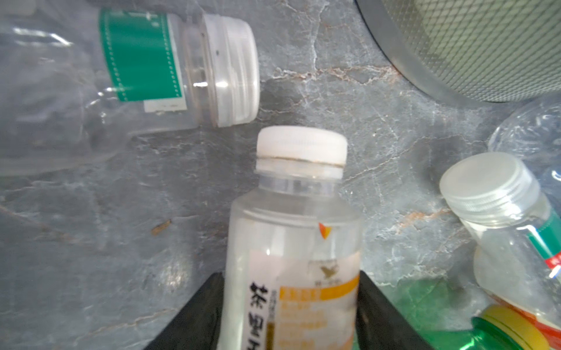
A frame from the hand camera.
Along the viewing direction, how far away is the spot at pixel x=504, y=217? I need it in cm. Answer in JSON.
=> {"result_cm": 11.1}
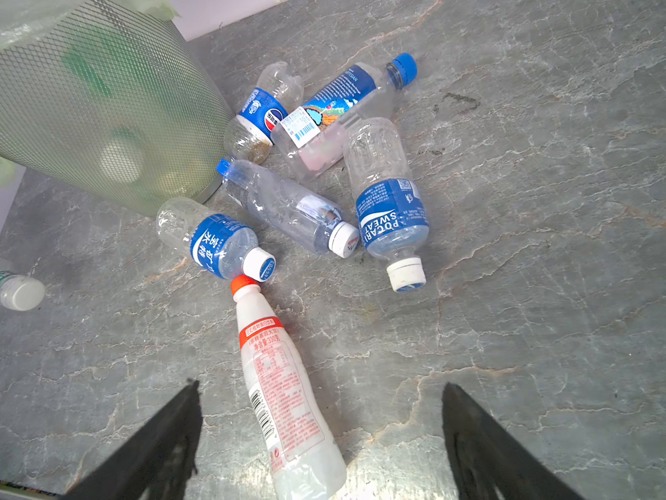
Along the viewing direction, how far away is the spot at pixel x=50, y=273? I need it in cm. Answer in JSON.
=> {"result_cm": 46.0}
